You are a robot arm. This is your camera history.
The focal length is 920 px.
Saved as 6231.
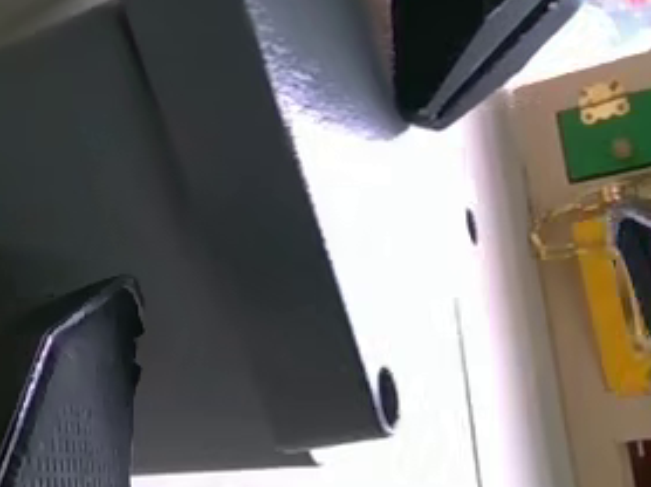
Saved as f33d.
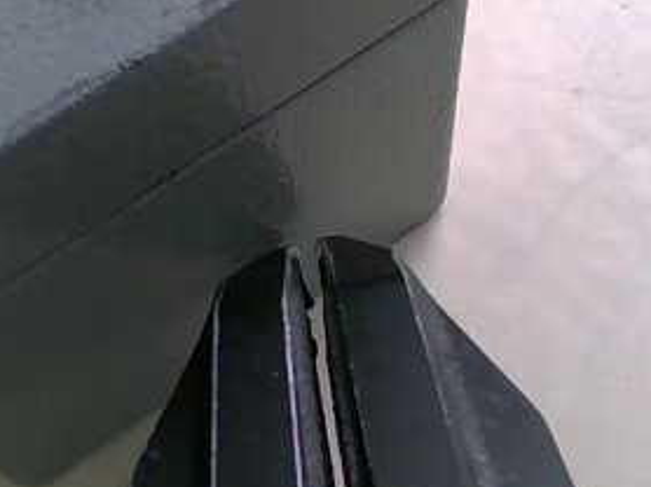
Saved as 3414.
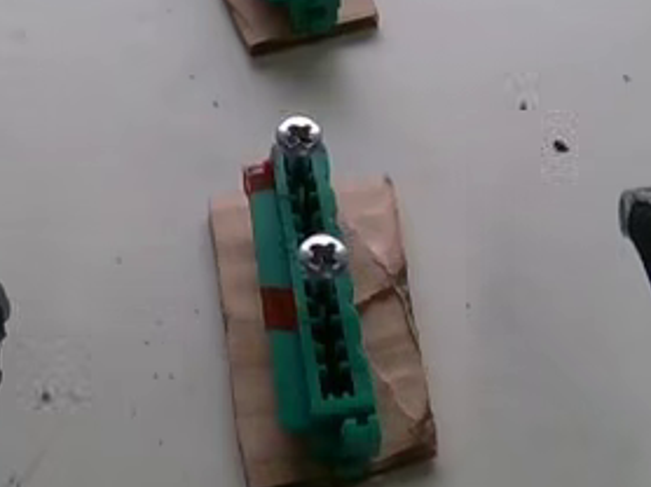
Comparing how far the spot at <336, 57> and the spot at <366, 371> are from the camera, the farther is the spot at <336, 57>.
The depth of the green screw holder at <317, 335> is 125 millimetres.
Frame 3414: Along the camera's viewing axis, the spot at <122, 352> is 131 millimetres out.
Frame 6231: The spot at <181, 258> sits 111 millimetres from the camera.
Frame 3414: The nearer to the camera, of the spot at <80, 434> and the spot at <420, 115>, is the spot at <80, 434>.
